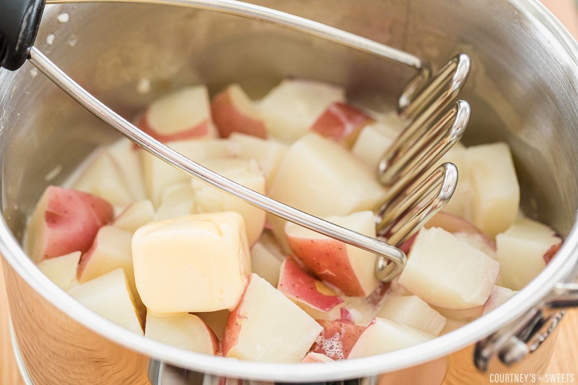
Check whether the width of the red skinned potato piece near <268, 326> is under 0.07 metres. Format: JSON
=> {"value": true}
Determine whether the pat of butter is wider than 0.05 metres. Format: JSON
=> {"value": false}
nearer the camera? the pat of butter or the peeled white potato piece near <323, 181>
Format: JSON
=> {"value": "pat of butter"}
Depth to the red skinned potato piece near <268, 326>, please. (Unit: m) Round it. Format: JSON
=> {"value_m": 0.26}
